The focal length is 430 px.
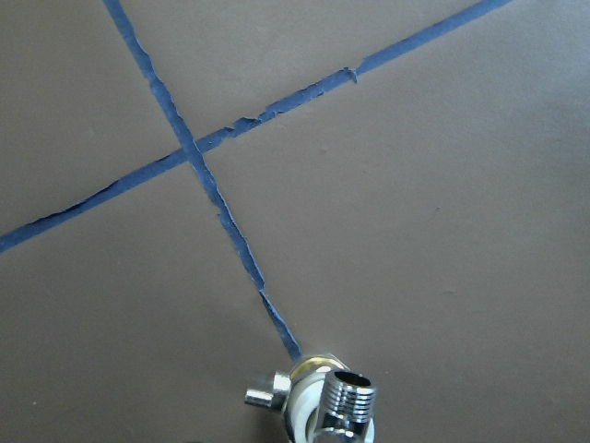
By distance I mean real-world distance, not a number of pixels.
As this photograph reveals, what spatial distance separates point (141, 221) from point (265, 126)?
10.6 cm

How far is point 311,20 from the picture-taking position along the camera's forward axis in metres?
0.313

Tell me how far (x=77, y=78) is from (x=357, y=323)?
0.837 feet

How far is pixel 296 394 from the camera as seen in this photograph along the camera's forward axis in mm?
197

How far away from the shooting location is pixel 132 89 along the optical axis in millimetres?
298

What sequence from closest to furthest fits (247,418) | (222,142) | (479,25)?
1. (247,418)
2. (222,142)
3. (479,25)

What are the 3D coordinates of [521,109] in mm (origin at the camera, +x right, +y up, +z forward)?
(163, 80, 308)

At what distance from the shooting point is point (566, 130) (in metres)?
0.307

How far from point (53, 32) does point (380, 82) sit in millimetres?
237

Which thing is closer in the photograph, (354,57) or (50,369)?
(50,369)

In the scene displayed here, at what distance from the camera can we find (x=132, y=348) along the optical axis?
0.270 metres

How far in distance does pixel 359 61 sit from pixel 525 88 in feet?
0.402

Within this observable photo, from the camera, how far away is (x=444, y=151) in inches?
11.82

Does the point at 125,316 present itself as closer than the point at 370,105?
Yes

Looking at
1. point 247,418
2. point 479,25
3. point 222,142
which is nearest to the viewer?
point 247,418

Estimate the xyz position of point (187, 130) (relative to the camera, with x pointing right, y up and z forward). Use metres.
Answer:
(-0.075, 0.062, 0.295)

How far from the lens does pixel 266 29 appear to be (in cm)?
31.0

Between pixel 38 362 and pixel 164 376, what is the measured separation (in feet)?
0.260

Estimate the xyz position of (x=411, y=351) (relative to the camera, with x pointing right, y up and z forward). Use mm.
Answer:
(75, -85, 277)

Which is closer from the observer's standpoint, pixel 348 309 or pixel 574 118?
pixel 348 309

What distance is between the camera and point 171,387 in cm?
26.7

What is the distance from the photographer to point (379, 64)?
0.309 metres

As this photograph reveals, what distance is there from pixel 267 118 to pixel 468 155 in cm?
14.4
